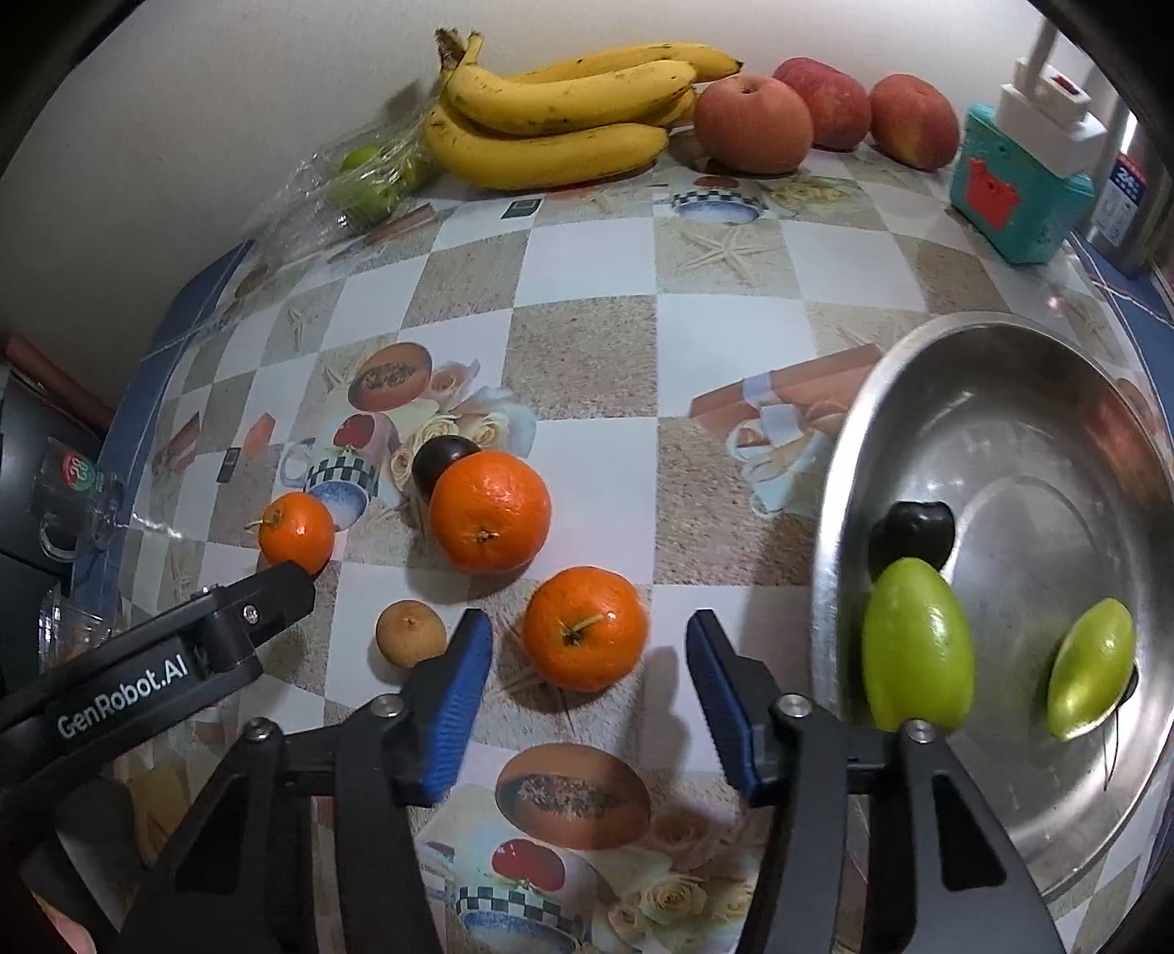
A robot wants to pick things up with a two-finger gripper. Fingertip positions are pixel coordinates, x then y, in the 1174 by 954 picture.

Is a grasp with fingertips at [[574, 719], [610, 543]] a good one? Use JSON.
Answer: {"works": true}

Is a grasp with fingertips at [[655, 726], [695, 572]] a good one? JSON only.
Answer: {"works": false, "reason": "slips"}

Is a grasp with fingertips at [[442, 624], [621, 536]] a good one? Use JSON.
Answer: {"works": false, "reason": "slips"}

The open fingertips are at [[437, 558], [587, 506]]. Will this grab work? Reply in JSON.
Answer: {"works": true}

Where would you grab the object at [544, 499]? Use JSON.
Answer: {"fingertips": [[455, 598], [558, 454]]}

